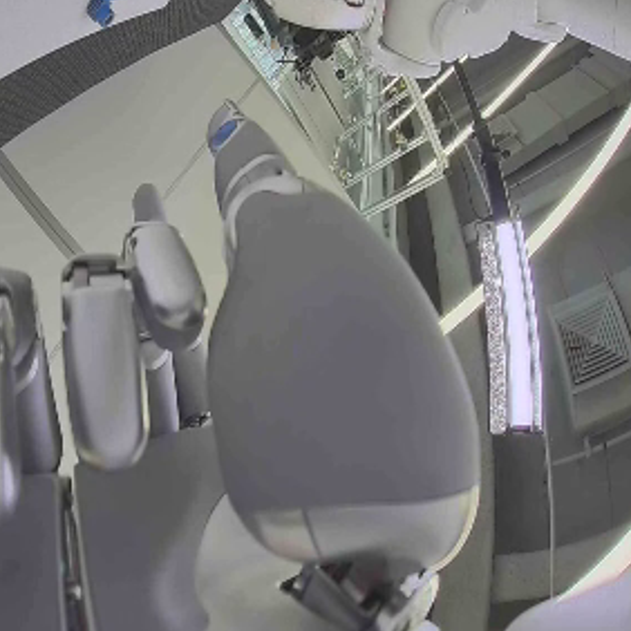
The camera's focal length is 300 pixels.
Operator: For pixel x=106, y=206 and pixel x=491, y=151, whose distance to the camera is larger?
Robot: pixel x=106, y=206
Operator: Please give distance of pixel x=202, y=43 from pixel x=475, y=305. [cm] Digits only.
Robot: 171.6
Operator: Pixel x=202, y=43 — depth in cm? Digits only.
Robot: 101.6
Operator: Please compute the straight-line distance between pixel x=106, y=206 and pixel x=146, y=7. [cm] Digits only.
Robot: 83.9
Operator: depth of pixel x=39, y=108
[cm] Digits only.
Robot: 20.8
